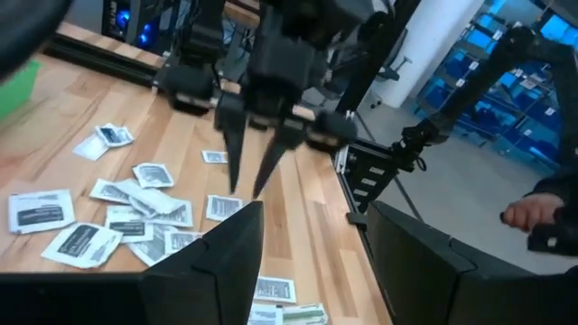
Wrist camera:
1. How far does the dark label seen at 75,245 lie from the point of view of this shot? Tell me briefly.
About 0.304 meters from the camera.
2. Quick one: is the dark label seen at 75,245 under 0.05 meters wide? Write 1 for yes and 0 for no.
1
